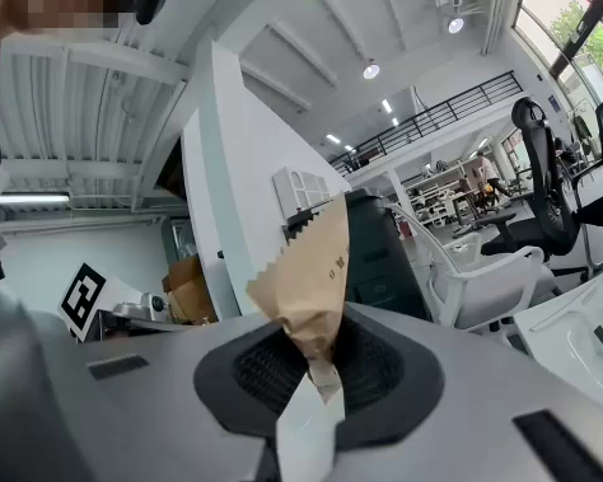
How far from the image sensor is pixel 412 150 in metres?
4.02

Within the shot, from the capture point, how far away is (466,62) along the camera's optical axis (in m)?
2.58

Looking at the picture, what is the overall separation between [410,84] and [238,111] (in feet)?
18.30

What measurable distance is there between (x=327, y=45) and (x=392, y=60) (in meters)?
1.93

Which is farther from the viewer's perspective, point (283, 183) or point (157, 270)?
point (157, 270)

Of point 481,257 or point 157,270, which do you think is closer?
point 481,257

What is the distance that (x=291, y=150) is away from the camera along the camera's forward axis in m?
2.88

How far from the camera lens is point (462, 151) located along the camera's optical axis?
4.05 meters

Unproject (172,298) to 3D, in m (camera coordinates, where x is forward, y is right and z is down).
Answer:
(1.612, -1.171, 0.544)

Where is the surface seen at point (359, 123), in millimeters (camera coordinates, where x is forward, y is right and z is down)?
(4978, 1718, -3539)

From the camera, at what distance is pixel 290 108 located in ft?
16.61

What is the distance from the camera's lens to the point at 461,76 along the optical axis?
2.83 m

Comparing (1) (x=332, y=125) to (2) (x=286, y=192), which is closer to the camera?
(2) (x=286, y=192)

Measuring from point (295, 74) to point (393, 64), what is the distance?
9.087 feet

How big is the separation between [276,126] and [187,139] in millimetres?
1610

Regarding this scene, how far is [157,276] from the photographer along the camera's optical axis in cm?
310.1

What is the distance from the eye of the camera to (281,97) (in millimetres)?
4657
